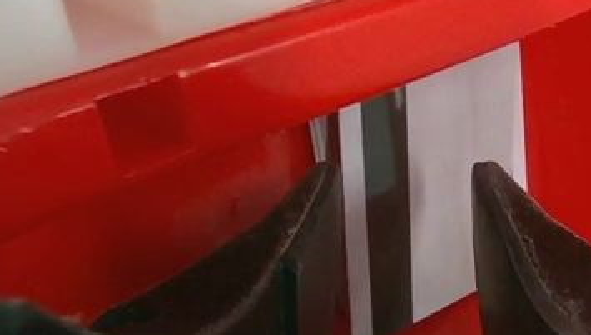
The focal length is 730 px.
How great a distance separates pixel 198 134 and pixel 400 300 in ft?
0.413

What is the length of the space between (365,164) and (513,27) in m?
0.084

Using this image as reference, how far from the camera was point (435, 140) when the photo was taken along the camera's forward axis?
6.82 inches

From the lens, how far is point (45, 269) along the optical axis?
13.1cm

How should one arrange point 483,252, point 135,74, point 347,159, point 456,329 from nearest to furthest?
1. point 135,74
2. point 483,252
3. point 347,159
4. point 456,329

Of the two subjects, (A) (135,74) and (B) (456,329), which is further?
(B) (456,329)

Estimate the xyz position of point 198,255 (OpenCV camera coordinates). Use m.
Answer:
(-0.018, 0.017, 0.150)

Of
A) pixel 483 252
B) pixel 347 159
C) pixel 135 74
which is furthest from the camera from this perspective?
pixel 347 159

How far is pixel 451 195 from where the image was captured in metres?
0.181

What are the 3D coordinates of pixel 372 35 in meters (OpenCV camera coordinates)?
(0.008, -0.013, 0.072)

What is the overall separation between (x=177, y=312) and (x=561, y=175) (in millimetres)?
129

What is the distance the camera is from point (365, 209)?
0.167 metres

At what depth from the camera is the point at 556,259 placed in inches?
3.54

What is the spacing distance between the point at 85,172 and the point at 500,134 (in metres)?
0.140

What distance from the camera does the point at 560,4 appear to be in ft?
0.277

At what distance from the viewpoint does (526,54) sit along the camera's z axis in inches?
6.92

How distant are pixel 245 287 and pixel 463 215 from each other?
4.40 inches

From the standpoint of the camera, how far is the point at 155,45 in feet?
0.207

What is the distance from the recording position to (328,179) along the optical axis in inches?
5.19

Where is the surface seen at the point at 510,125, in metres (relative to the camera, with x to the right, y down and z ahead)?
(0.056, -0.011, 0.184)

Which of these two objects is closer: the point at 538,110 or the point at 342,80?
the point at 342,80

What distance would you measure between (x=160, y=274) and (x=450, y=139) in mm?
75
